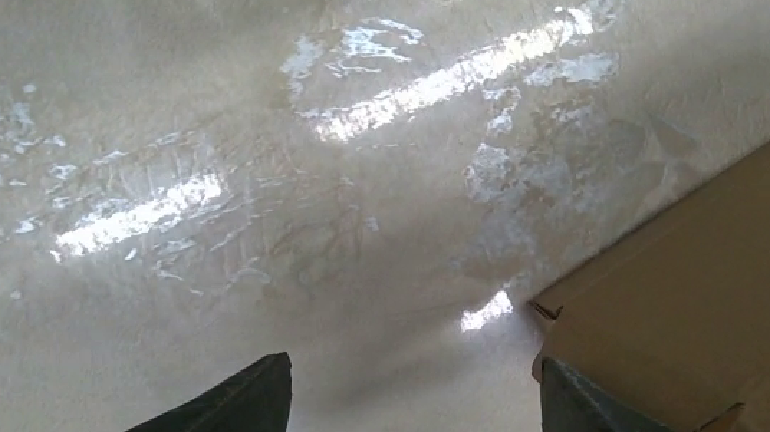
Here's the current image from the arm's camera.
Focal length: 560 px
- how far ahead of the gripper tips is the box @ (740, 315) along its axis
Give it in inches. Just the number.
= 0.3
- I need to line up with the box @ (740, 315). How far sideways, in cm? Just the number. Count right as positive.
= +8.5
